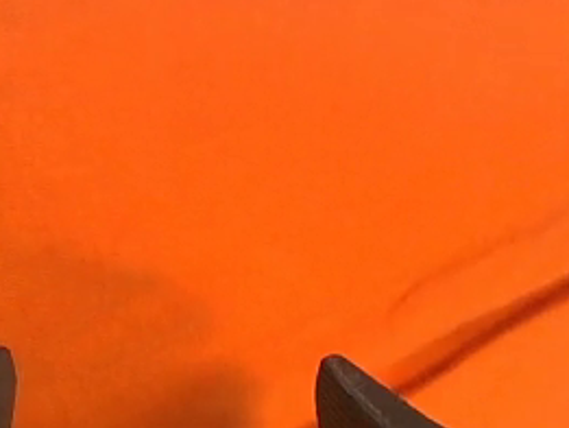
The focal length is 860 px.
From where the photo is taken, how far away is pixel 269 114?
0.18 metres

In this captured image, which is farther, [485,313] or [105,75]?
[485,313]

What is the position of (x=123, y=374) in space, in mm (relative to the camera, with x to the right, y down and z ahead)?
(-30, 30, 156)

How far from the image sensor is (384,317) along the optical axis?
0.631 feet

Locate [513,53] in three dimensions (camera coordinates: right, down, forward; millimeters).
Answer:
(55, -39, 222)

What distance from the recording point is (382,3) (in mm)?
199

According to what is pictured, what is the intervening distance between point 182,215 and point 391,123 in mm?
57

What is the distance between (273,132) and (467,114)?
5.6cm

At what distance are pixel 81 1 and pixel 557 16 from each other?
0.13 m

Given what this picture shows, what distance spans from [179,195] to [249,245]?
1.9cm

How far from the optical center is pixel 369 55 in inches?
7.68

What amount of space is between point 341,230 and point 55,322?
6.6cm

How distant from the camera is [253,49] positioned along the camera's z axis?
0.581 feet

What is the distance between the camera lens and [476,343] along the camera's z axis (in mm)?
208

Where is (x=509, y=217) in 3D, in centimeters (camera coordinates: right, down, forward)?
(5.3, 0.1, 21.5)

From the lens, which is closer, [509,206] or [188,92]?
[188,92]

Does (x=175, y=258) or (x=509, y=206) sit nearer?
(x=175, y=258)

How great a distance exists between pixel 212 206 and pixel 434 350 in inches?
2.64

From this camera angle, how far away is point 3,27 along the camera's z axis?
0.14 m

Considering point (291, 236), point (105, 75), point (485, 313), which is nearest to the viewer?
point (105, 75)

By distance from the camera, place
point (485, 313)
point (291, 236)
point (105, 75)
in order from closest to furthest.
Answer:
1. point (105, 75)
2. point (291, 236)
3. point (485, 313)

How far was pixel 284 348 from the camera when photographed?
0.18 meters

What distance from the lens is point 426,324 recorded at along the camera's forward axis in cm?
19.9
